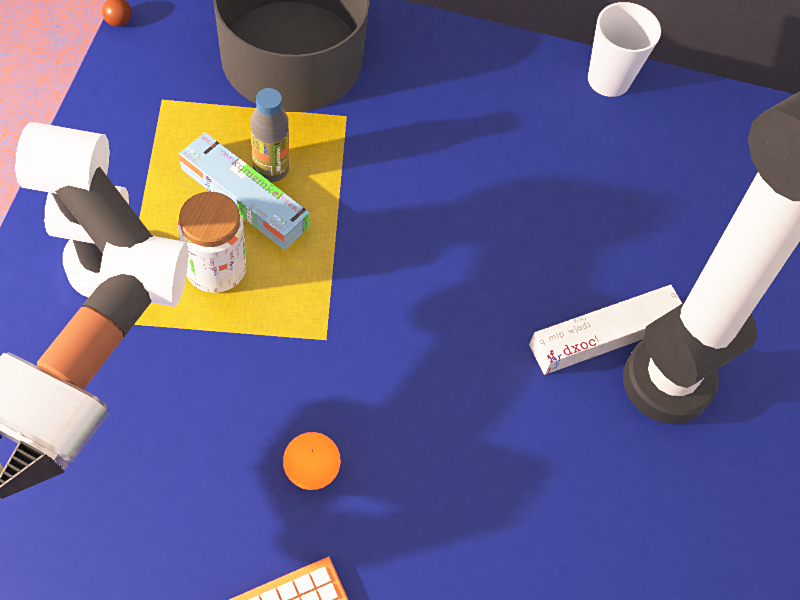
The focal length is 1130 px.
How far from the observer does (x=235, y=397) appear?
1.303 m

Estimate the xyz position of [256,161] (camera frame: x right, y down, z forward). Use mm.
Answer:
(-181, -175, 1419)

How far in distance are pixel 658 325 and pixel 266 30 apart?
70.3 centimetres

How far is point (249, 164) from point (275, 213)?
10.9cm

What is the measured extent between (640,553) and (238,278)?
1.856 feet

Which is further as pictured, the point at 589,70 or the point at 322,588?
the point at 589,70

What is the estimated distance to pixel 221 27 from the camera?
1429 millimetres

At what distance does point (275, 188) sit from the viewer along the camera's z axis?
140.2 centimetres

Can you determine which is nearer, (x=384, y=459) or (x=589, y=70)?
(x=384, y=459)

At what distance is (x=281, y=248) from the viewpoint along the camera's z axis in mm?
1402

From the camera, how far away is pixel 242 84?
1.486 m

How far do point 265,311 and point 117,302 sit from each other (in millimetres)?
273

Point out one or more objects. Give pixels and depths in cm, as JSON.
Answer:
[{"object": "jar", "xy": [213, 241], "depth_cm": 126.2}, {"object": "ball", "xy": [116, 12], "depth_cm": 151.6}]

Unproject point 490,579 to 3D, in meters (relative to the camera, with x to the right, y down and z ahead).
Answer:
(0.099, 0.304, 1.227)

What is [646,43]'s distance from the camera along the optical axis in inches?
59.73

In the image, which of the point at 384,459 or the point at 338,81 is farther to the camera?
the point at 338,81

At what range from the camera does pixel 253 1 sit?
1563mm

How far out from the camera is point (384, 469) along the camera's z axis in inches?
50.25
